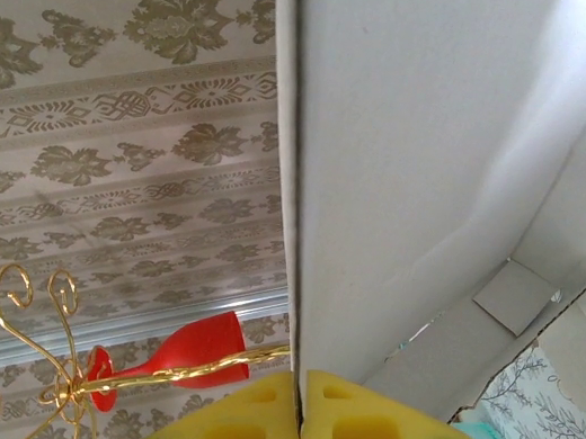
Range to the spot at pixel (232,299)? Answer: Approx. 34.0 in.
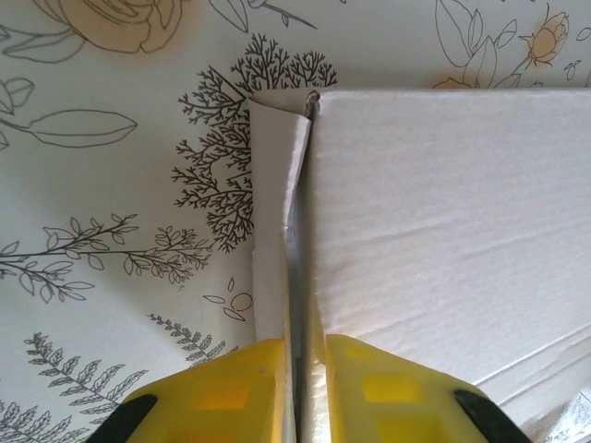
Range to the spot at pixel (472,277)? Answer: Approx. 5.7 in.
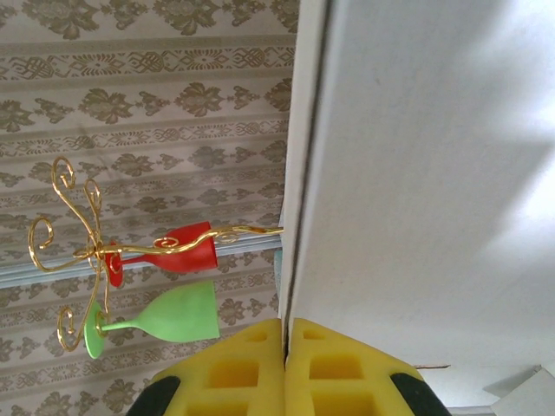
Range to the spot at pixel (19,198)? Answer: Approx. 24.6 in.
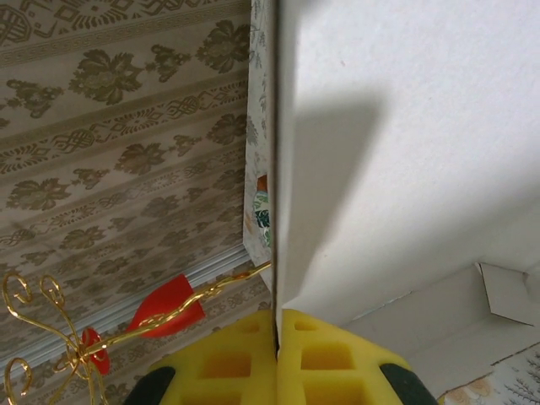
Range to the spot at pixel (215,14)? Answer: Approx. 13.5 in.
